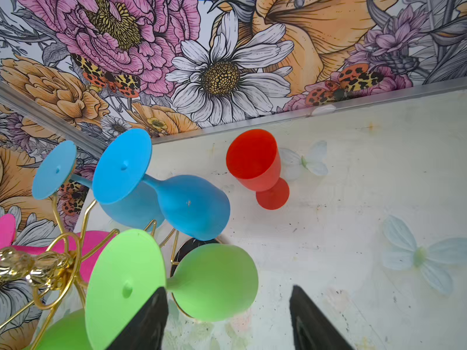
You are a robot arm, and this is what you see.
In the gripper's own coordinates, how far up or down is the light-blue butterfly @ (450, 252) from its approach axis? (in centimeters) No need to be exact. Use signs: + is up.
-13
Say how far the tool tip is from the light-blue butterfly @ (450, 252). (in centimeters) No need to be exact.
39
